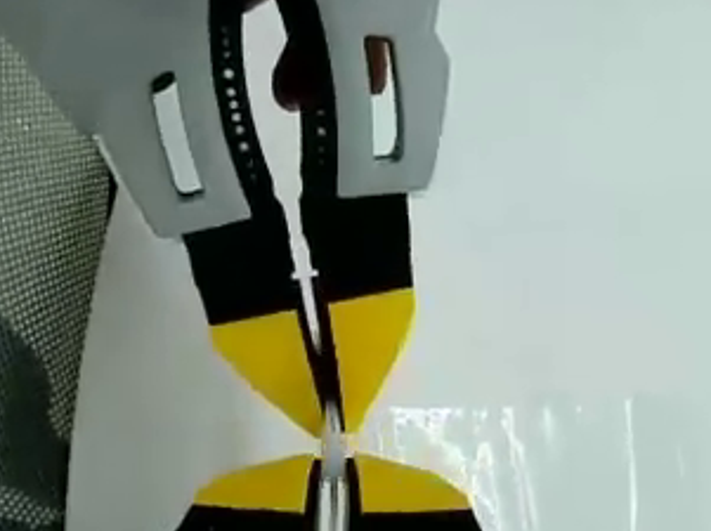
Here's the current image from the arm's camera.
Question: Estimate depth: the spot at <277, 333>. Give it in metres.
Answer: About 0.115 meters.

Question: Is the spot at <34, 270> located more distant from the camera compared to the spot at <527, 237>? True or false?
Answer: False.

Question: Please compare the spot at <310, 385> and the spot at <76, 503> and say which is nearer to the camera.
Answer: The spot at <310, 385>.

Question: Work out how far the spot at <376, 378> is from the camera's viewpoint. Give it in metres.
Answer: About 0.125 meters.

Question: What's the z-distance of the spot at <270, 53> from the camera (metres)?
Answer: About 0.297 meters.

